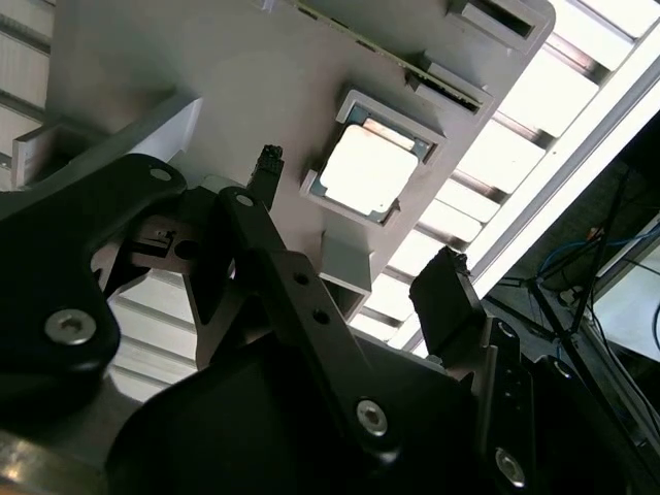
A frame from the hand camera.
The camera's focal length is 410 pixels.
Prompt: Checking: how far is the tray at (155, 61) from my camera right now? Answer in meters. Leave out the unit.
Response: 0.208

Prompt: From the camera's point of view, is the surface at (221, 124) or the surface at (559, 260) farther away?
Response: surface at (559, 260)

Prompt: Can you tell me which is farther away, the surface at (506, 97) or the surface at (615, 315)?
Response: surface at (615, 315)

Prompt: i need the depth for the CPU at (363, 169)
Answer in meters. Leave out the unit.
Response: 0.219

Prompt: Find which of the surface at (435, 371) and the surface at (574, 83) lies farther from the camera.
Response: surface at (574, 83)

Prompt: What's the depth to the surface at (363, 398)? Answer in meters. Leave out the unit.
Response: 0.066

